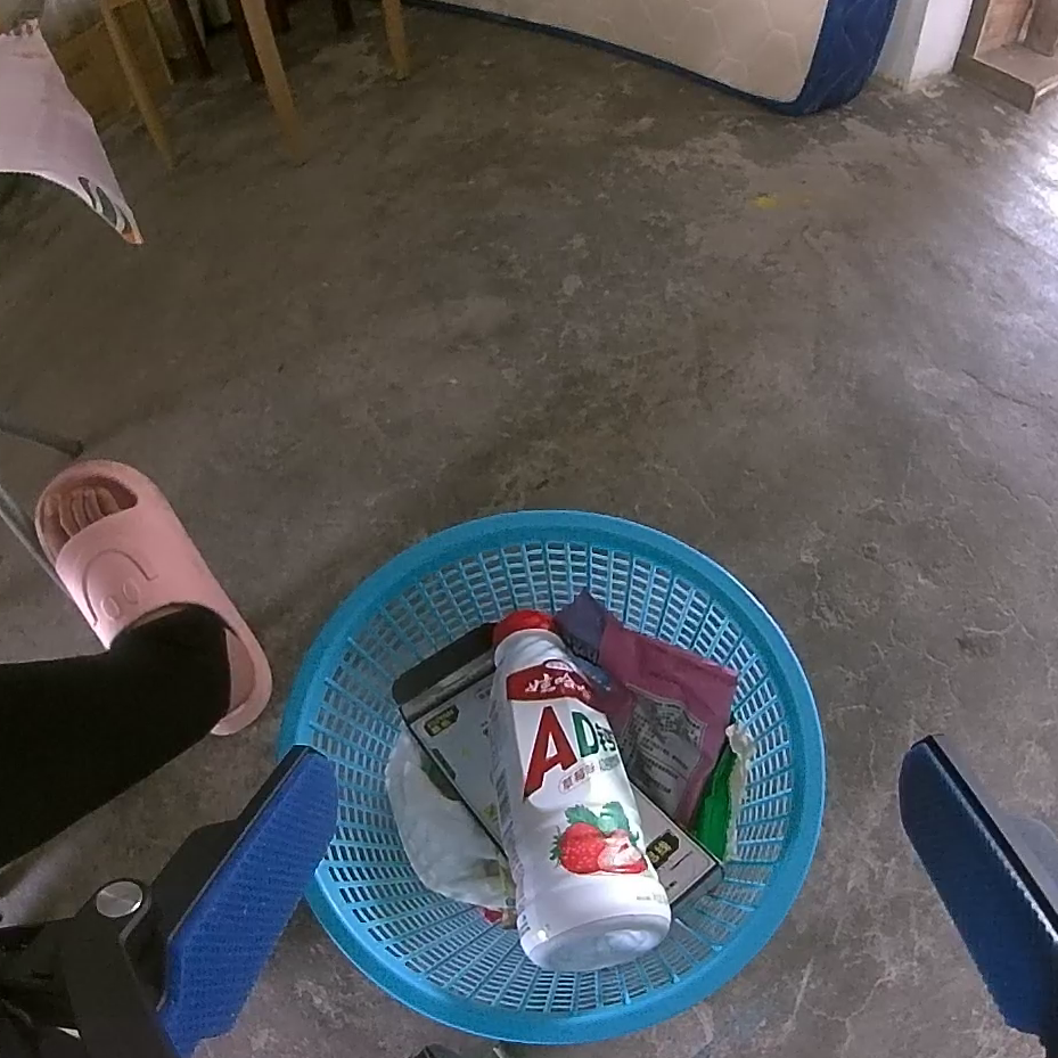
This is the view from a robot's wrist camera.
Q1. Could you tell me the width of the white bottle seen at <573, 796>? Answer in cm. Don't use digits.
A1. six centimetres

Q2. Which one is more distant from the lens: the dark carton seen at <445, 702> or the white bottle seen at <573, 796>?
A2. the dark carton

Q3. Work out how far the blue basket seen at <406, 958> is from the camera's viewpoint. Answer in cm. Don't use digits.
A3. twenty-seven centimetres

